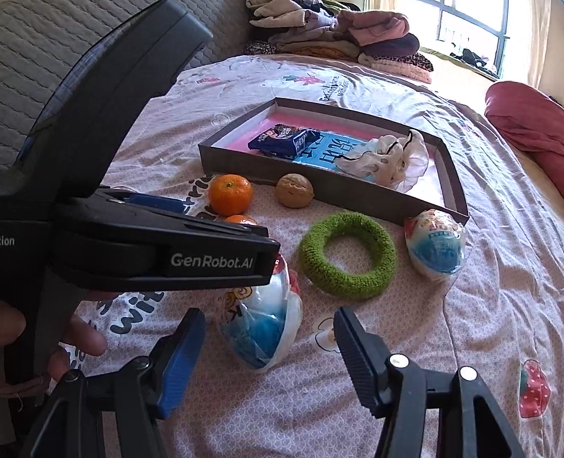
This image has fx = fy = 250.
Can you measure pixel (288, 231) to pixel (183, 119)? Use a full sentence. -> In the real scene, pixel (288, 231) and pixel (183, 119) are separated by 337 millimetres, point to point.
Hey, which is nearer the camera, pixel (205, 55) or pixel (210, 440)? Use a full sentence. -> Between pixel (210, 440) and pixel (205, 55), the nearer to the camera turns out to be pixel (210, 440).
How much distance separates the camera from pixel (268, 98)? Use a full sentence. -> The estimated depth of pixel (268, 98) from the camera is 482 millimetres.
